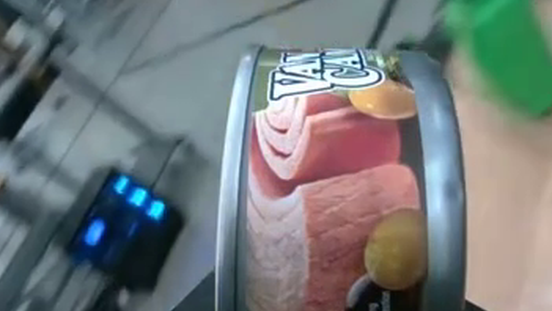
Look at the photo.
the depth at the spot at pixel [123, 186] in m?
2.39 m
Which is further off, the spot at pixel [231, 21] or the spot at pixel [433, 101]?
the spot at pixel [231, 21]
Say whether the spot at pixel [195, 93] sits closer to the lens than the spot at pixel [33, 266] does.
no
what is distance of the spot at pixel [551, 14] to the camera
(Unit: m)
0.60 m
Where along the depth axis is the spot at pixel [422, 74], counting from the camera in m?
0.09 m
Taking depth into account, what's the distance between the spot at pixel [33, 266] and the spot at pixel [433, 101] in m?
2.65 m
